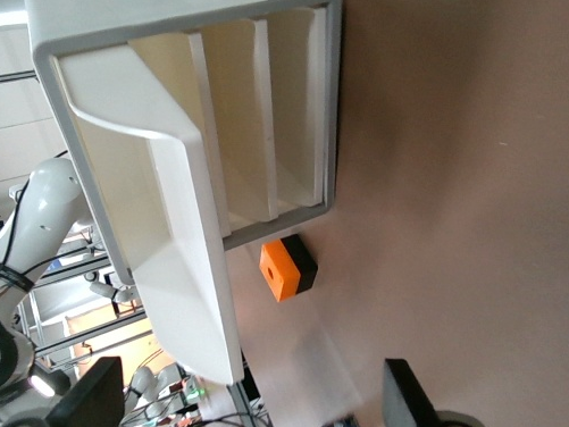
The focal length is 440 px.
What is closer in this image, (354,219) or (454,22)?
(454,22)

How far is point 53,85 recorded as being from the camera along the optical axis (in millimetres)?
348

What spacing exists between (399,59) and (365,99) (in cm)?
7.0

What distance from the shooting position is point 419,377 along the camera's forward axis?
0.53m

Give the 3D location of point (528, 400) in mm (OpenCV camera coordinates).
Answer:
(212, 162, 379)

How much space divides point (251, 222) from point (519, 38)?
37.0 centimetres

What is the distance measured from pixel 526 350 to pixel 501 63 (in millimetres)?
233

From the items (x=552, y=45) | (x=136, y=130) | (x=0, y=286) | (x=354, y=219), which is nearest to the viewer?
(x=136, y=130)

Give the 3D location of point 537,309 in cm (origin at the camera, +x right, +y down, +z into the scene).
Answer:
(19.8, 7.5, 34.4)

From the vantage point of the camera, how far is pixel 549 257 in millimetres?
322

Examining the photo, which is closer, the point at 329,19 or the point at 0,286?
the point at 329,19

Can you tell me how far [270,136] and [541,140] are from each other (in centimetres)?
27.5

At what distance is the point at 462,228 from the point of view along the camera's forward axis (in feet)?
1.28

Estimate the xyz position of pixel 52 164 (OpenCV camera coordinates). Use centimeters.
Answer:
(-37.5, -8.0, 70.5)

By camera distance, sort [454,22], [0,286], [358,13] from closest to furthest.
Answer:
[454,22] < [358,13] < [0,286]

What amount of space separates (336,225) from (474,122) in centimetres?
28.2

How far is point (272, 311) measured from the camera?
100.4cm

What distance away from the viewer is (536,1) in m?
0.28

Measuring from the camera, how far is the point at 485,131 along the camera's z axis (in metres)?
0.34

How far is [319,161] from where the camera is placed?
55.0cm

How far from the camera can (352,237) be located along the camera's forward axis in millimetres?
574

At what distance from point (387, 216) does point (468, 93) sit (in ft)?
0.58

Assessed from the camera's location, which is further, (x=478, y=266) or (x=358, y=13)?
(x=358, y=13)
